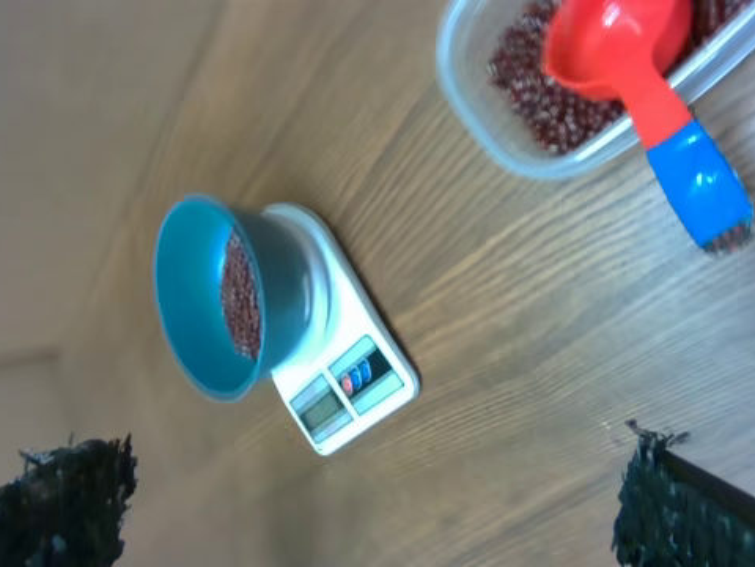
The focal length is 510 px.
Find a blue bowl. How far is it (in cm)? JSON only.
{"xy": [202, 222], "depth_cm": 45.5}
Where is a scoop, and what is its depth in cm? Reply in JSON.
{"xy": [614, 38], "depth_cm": 23.7}
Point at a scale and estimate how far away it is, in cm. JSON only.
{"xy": [345, 378], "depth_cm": 44.3}
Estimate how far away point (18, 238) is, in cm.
68.8
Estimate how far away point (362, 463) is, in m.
0.471
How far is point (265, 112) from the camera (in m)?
0.496
